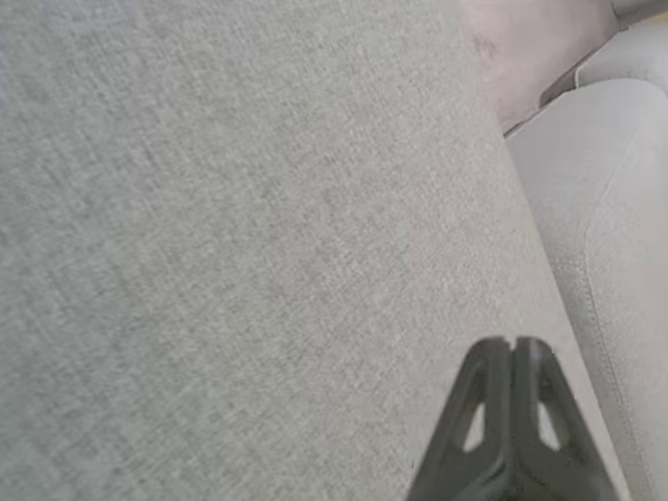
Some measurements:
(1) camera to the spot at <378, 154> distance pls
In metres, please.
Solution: About 0.234 m.
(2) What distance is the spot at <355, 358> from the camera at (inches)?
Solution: About 7.7 in.
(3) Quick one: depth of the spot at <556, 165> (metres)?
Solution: About 0.831 m.
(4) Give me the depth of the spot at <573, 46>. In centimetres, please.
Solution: About 226.0 cm.
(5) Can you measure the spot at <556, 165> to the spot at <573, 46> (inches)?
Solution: About 63.9 in.
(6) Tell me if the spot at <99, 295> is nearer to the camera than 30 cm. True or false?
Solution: True.
